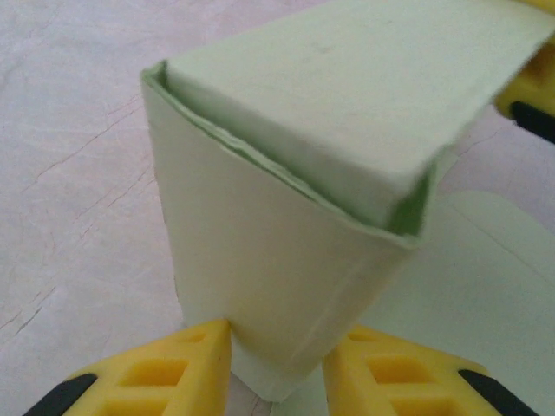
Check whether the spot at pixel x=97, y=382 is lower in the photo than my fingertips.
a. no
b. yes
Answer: b. yes
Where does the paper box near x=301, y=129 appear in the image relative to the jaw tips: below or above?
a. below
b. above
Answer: b. above
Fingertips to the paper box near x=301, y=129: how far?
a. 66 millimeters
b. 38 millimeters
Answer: a. 66 millimeters
